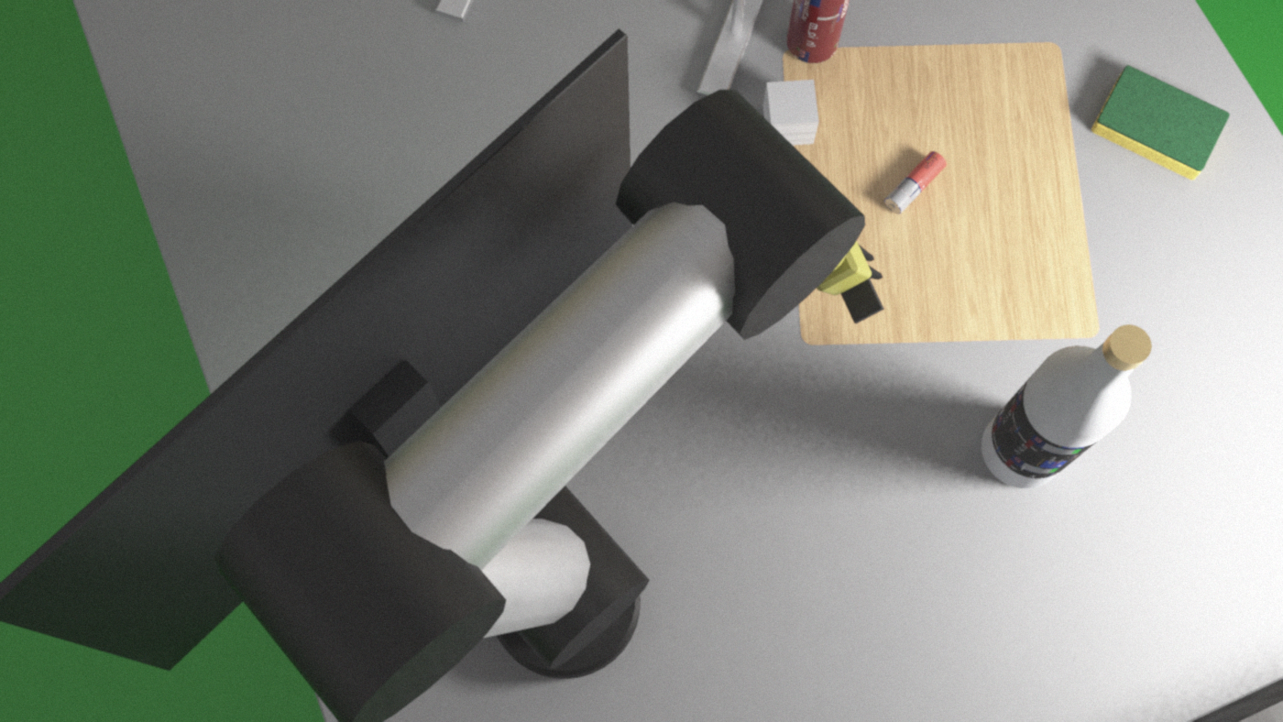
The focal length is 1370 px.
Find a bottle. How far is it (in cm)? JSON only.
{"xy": [1063, 409], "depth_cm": 107.7}
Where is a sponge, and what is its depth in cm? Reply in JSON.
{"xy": [1160, 123], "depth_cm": 135.3}
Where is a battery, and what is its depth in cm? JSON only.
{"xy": [915, 182], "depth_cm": 133.9}
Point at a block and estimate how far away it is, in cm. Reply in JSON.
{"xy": [792, 110], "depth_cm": 133.5}
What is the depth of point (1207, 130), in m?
1.35
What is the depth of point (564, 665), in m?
1.18
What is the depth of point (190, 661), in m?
1.84
